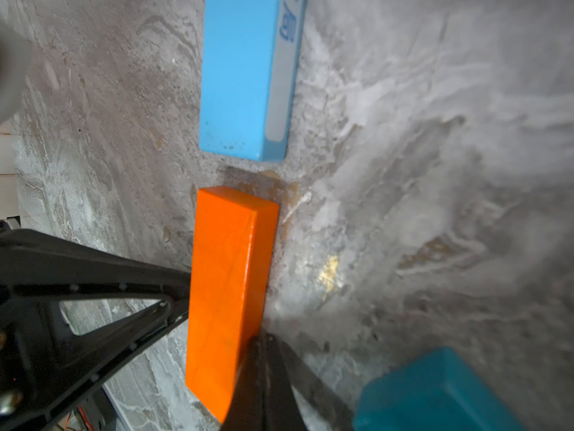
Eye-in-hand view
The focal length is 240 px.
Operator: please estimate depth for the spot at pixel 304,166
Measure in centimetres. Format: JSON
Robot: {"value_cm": 7.8}
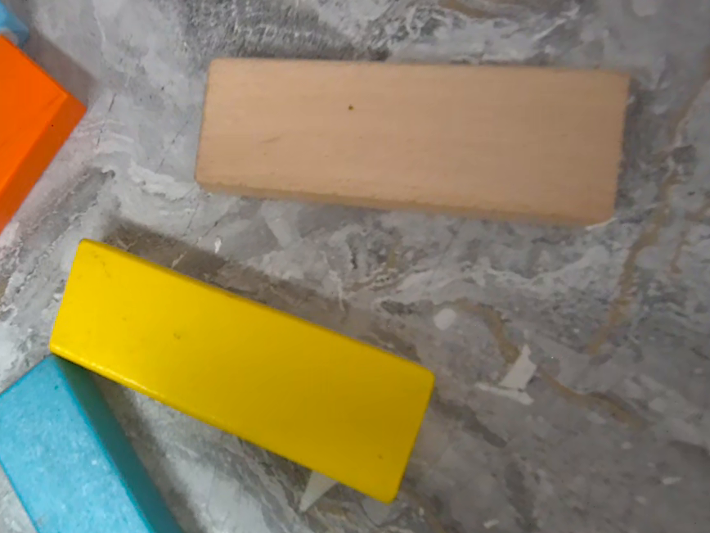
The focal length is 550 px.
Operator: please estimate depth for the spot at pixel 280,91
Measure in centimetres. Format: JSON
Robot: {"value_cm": 13.6}
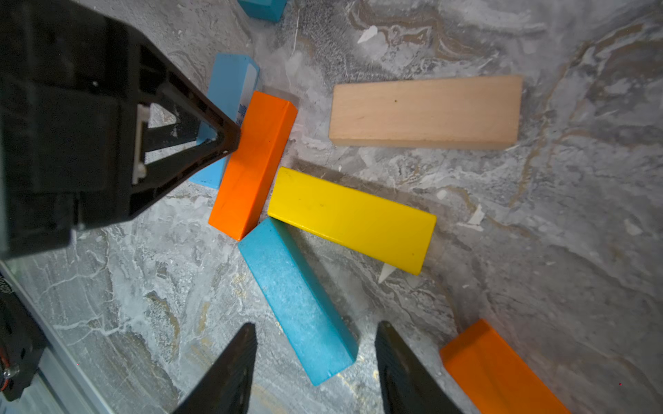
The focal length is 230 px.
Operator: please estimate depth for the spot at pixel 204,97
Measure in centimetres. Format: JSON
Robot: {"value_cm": 11.3}
